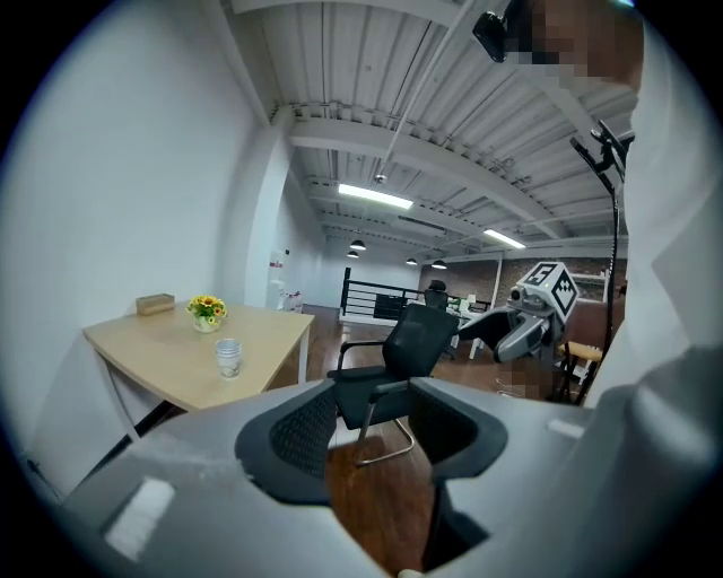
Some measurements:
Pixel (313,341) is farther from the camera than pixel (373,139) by 0.89 m.
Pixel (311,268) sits 4.61 m from the camera.
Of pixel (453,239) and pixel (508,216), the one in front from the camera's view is pixel (508,216).
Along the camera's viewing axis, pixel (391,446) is 0.98 m out.
